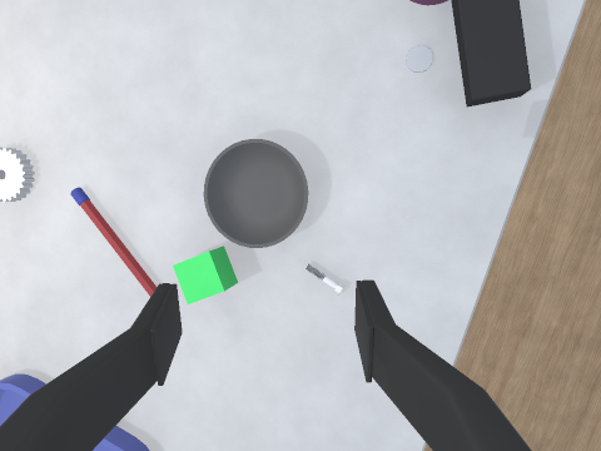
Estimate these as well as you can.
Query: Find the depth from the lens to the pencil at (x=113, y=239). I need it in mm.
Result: 431 mm
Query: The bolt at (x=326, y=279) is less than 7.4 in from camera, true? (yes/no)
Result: no
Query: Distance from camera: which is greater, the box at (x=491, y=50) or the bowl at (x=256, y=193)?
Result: the bowl
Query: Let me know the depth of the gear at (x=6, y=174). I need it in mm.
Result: 445 mm
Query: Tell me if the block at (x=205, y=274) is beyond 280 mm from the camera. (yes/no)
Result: yes
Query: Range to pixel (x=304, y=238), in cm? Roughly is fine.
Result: 41 cm
